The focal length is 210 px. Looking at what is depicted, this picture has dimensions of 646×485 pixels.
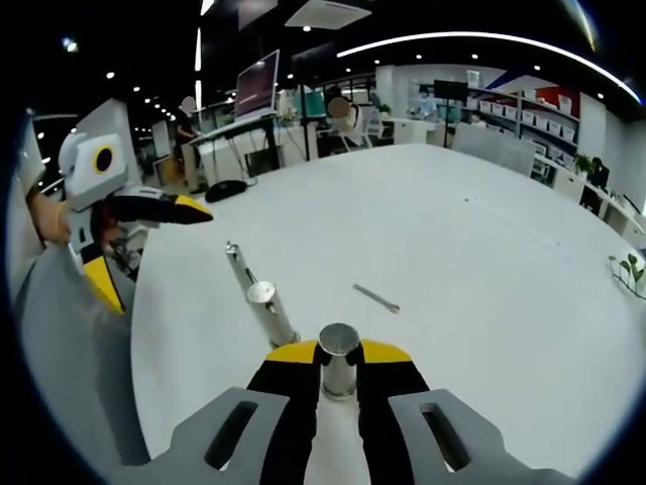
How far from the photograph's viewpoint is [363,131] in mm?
2119

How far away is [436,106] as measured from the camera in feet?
10.739

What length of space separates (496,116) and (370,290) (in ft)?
17.380

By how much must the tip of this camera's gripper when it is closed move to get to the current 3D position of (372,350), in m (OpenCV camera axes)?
(0.015, -0.012, -0.032)

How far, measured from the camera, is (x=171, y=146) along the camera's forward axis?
348.1 cm

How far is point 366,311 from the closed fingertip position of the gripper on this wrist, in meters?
0.065

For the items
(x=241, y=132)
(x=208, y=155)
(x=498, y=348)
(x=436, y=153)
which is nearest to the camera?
(x=498, y=348)

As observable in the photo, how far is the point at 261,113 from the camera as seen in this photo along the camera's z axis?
605 mm

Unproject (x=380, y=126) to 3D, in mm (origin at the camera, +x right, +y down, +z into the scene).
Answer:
(787, -2041, 3182)

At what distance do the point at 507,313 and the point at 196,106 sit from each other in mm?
5835

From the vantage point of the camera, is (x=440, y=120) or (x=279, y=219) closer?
(x=279, y=219)

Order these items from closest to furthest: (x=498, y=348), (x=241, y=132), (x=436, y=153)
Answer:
(x=498, y=348) → (x=241, y=132) → (x=436, y=153)

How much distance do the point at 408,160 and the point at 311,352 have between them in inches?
26.86

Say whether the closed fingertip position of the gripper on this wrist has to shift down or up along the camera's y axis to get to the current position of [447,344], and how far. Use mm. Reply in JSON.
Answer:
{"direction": "down", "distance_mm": 20}

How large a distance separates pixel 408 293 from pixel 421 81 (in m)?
5.980

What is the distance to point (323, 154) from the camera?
7.254 ft

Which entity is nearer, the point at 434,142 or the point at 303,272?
the point at 303,272

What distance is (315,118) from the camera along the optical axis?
5.452 feet

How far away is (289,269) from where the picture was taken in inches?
9.40

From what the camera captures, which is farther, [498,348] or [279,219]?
[279,219]

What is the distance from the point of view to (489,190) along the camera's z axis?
42.0cm

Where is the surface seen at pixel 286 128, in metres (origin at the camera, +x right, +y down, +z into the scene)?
(-0.475, -1.174, 1.867)

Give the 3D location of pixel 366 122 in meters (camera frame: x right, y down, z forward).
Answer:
(0.381, -1.427, 2.153)

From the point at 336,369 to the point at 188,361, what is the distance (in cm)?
14.4

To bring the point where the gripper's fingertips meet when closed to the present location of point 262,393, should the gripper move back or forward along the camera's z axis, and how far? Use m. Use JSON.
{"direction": "back", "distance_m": 0.071}

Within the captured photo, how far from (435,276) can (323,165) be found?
49.8 centimetres

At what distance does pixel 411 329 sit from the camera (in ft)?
0.539
